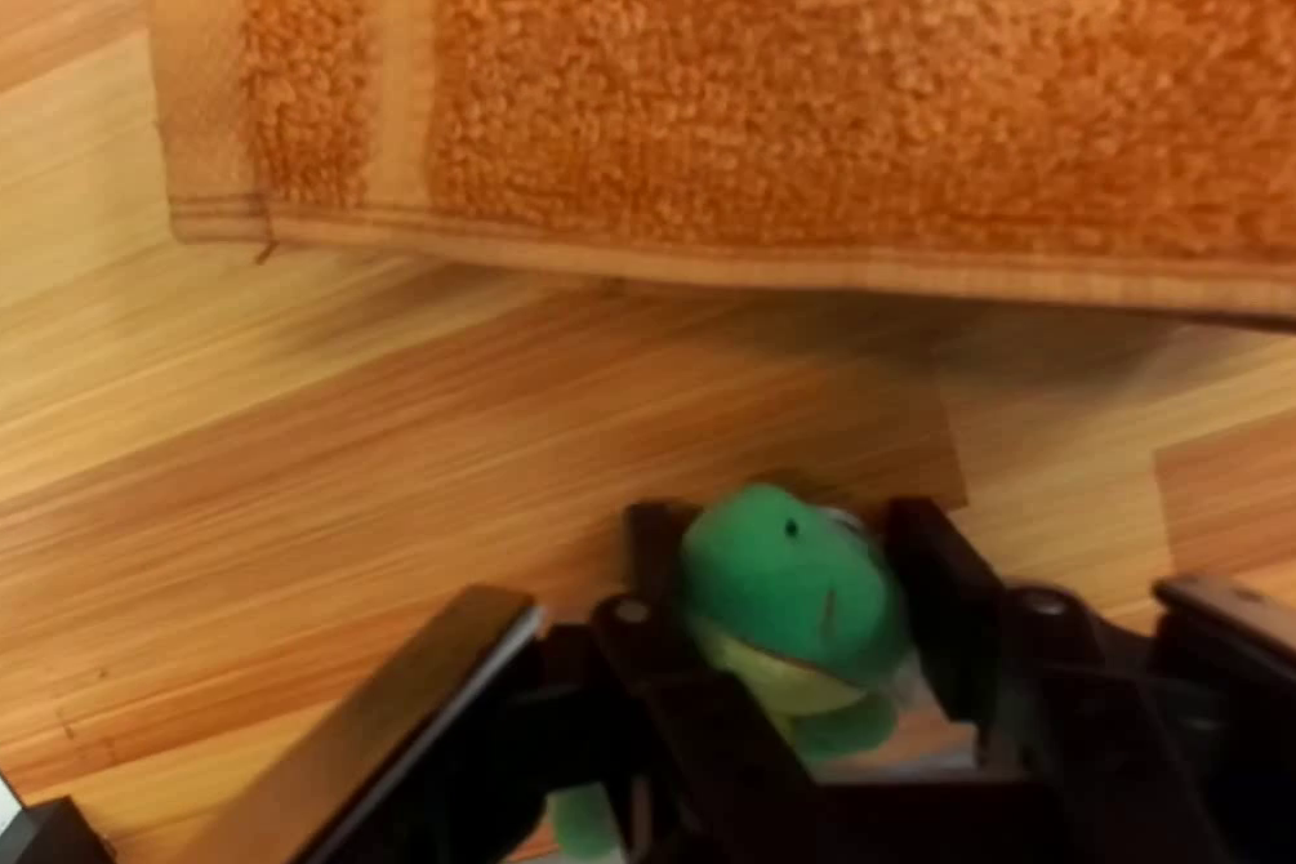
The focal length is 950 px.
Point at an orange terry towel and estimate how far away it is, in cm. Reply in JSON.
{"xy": [1143, 154], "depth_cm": 11.6}
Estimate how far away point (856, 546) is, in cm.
14.8
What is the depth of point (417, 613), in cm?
18.1
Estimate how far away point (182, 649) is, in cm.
18.7
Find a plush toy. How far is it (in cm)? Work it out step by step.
Position in the image: (793, 605)
Edge pixels: (703, 512), (894, 710)
Size in the image = √((894 − 703)² + (710 − 512)²) = 275 px
Physical size ≈ 4.2 cm
Distance from the camera = focal length × physical size / size in the image = 950 × 4.2 / 275 = 14.5 cm
